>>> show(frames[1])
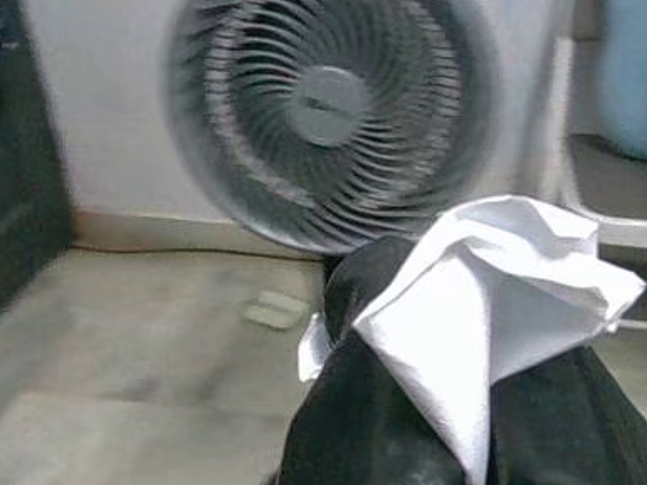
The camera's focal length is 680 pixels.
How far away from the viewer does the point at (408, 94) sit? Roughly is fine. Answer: ~21 inches
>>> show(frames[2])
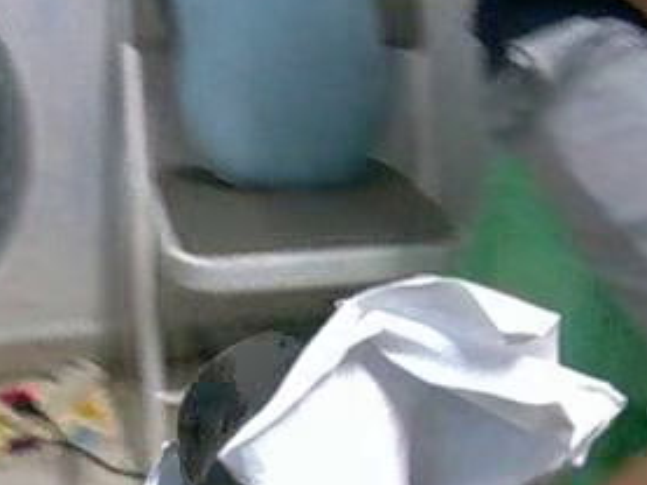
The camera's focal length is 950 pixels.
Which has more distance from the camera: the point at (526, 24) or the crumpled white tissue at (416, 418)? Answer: the point at (526, 24)
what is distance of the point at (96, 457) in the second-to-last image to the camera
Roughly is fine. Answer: ~42 inches
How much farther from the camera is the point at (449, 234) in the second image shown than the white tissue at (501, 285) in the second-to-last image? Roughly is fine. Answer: 42 inches
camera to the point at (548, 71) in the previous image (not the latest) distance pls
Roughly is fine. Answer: ~47 inches
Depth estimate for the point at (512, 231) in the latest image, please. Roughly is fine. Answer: ~39 inches
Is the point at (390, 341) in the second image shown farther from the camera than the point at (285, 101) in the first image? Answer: no
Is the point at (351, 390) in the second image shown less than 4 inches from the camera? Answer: yes
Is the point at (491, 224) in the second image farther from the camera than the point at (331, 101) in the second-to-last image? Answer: yes
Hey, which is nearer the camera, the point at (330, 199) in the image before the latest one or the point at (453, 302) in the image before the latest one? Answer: the point at (453, 302) in the image before the latest one
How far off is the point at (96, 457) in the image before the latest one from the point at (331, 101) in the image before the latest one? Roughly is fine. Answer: ~30 inches
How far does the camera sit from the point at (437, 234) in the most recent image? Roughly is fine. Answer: ~45 inches
